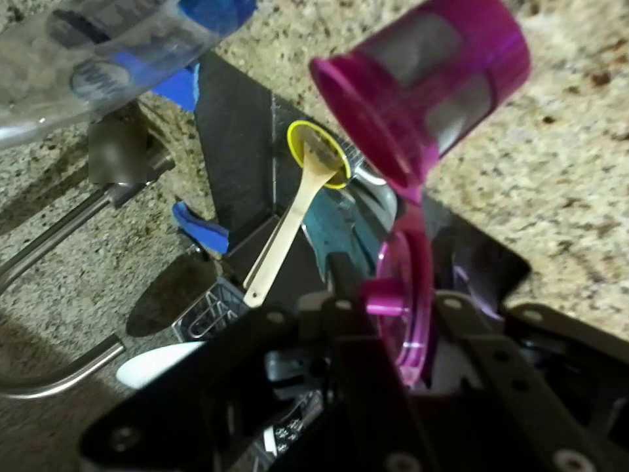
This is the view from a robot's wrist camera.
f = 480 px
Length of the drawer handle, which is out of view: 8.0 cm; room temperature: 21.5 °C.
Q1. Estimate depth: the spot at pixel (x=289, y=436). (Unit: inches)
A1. 32.9

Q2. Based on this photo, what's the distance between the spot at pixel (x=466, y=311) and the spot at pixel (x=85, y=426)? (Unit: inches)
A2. 51.9

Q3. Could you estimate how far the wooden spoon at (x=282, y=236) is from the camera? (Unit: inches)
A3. 24.4

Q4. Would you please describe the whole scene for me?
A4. A black gripper is seen from above a speckled beige stone counter, with a magenta, open-lidded cup with mesh panels near its jaws. Beyond it, a dark container holds a wooden utensil, a yellow-rimmed item and other utensils. A clear plastic bottle, pieces of blue tape and metal fixtures are on the left.

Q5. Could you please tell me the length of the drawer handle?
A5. 8.0 cm

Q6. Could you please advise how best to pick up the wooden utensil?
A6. Grip it gently by its handle.

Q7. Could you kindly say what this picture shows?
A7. It shows a robotic gripper by a magenta mesh-sided cup, above a speckled counter with a dark container of kitchen utensils.

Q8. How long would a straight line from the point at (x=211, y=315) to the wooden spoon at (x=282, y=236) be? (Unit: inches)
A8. 12.7

